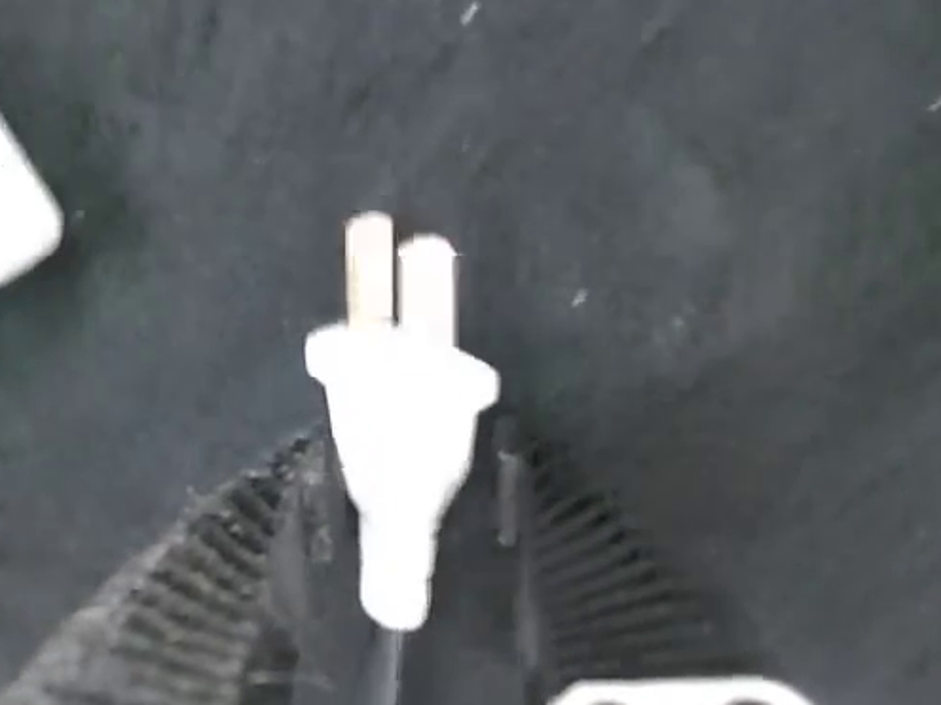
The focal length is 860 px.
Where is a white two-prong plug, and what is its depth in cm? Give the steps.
Position in the image: (410, 395)
Edges: (332, 435), (495, 397)
Span in pixels = √((495 − 332)² + (435 − 397)²) = 167 px
Real span ≈ 2.2 cm
Depth = focal length × real span / span in pixels = 860 × 2.2 / 167 = 11.3 cm
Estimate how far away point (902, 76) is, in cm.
10.3
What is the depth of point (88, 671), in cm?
8.2
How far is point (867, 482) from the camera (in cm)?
12.2
